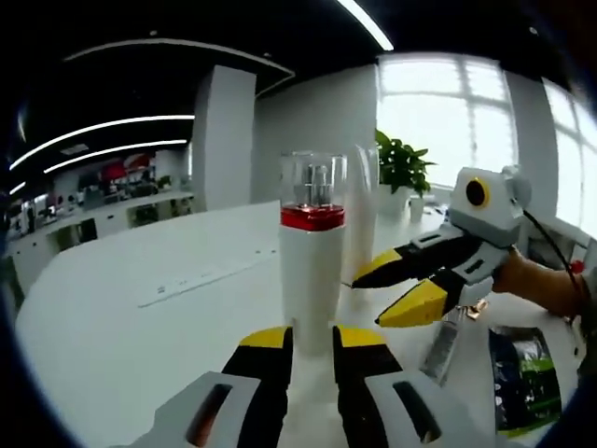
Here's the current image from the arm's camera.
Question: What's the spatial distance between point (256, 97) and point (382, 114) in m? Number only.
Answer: 2.80

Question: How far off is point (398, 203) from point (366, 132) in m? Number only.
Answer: 1.91

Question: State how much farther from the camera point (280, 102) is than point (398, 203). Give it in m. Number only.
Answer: 2.24

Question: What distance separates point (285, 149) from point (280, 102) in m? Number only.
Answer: 0.99

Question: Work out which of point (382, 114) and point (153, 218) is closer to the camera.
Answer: point (382, 114)

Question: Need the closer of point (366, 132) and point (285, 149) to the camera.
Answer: point (366, 132)

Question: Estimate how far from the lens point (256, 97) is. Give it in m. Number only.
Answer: 3.33

